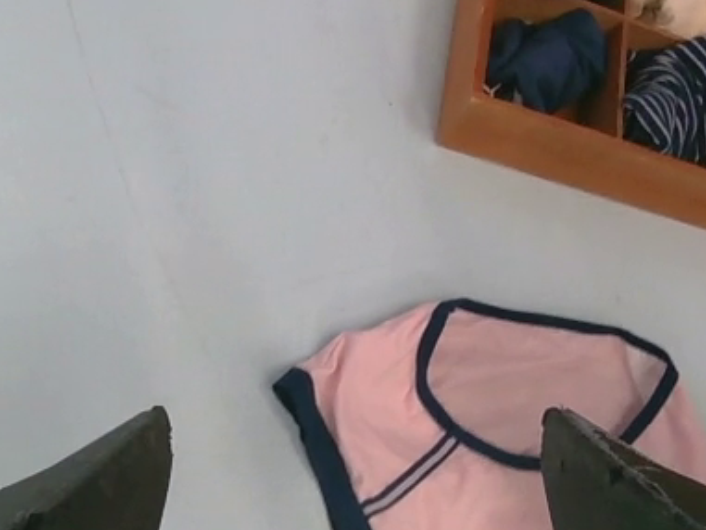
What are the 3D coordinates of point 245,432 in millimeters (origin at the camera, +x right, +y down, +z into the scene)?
(-52, 80, 341)

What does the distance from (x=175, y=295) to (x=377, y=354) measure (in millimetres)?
106

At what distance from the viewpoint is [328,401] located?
0.357 meters

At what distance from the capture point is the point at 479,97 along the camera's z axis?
38.6 centimetres

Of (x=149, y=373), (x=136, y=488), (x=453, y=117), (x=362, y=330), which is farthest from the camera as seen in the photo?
(x=453, y=117)

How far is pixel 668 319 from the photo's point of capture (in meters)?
0.430

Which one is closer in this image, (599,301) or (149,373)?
(149,373)

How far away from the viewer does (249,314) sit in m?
0.362

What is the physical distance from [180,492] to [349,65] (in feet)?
0.830

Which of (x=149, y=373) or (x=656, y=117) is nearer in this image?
(x=149, y=373)

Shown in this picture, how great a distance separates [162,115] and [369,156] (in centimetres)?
11.3

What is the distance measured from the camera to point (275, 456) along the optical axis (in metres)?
0.341

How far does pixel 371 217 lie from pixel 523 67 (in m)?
0.114

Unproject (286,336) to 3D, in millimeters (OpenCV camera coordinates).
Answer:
(-33, 36, 363)

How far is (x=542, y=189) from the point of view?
43.7cm

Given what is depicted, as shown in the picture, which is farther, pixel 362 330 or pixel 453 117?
pixel 453 117

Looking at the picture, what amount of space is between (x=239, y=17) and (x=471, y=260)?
0.187 meters

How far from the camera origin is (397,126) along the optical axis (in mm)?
424

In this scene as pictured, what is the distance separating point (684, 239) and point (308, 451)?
277 millimetres

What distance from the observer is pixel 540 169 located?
43.1 centimetres

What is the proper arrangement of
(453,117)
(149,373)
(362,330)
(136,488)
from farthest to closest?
(453,117)
(362,330)
(149,373)
(136,488)

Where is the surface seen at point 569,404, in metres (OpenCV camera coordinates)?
(0.120, 0.077, 0.392)

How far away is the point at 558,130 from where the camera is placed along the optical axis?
396 millimetres
